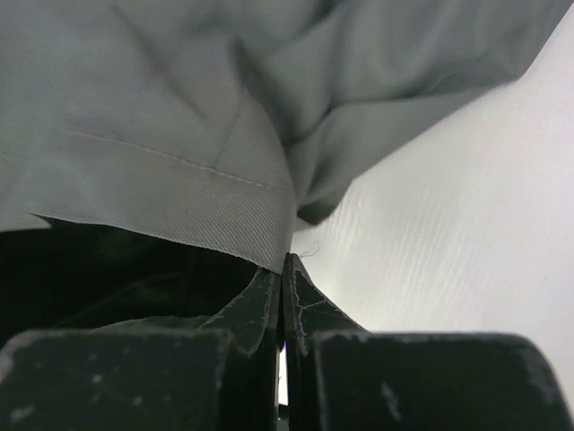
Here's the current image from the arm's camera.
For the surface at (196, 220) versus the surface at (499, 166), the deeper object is the surface at (499, 166).
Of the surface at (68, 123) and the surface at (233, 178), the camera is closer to the surface at (233, 178).
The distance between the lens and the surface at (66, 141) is 22.2 cm.
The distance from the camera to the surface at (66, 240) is 24.0 cm.
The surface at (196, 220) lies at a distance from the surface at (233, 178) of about 2.8 cm.
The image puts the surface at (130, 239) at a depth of 23.7 cm.
